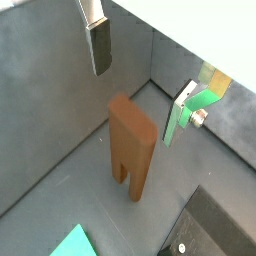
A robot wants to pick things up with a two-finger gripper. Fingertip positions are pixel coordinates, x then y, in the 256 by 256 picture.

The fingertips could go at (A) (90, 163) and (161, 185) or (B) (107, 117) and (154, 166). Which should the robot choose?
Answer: B

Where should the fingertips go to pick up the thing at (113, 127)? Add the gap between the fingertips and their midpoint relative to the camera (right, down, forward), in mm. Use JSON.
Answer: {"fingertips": [[97, 127], [165, 145]], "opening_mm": 89, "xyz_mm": [7, 8, 199]}

